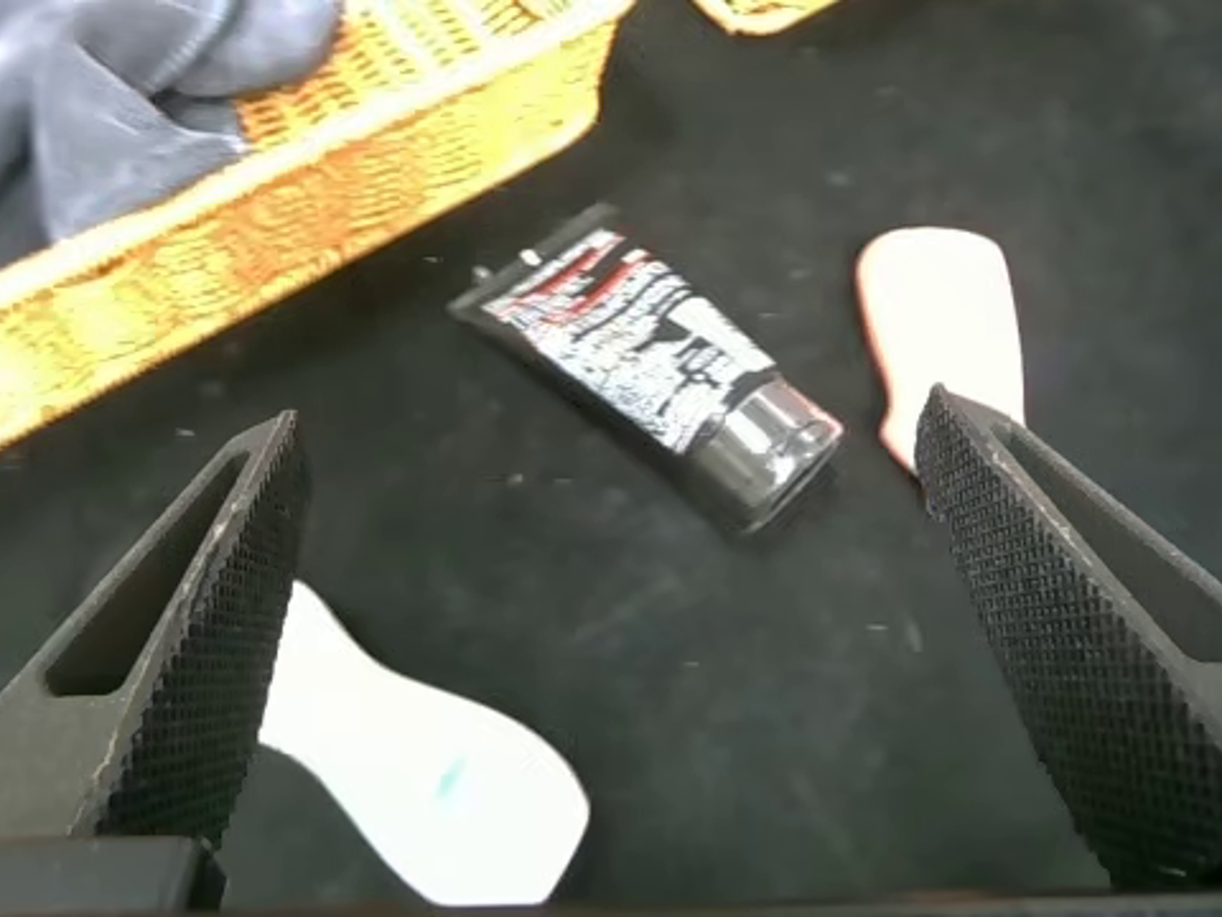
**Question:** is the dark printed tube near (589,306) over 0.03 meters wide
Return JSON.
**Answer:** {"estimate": true}

